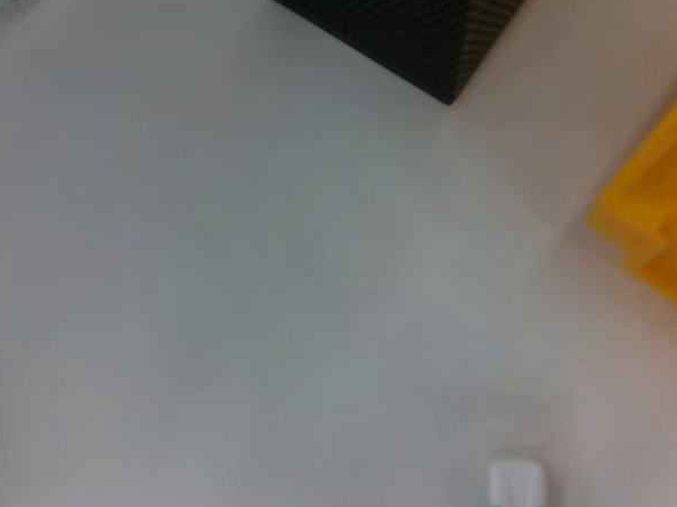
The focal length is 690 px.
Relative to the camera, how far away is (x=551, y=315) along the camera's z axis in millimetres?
202

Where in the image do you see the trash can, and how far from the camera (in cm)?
(661, 227), 14.4 cm

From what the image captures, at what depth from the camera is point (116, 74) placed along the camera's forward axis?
8.96 inches

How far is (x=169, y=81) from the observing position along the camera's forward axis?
22.6 centimetres

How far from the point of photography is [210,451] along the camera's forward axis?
205mm

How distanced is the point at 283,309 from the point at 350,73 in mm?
78

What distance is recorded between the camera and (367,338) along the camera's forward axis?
8.11 inches

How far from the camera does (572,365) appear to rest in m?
0.199

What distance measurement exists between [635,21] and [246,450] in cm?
17.6

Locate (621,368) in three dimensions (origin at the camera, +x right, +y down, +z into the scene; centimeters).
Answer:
(8.1, 3.3, 19.8)

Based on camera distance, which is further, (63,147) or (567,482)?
(63,147)

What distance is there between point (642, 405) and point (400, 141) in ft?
0.341

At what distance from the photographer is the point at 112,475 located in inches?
8.14

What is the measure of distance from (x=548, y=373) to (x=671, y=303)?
1.60 inches

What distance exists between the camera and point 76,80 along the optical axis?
22.9cm

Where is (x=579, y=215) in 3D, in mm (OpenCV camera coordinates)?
(72, -11, 206)
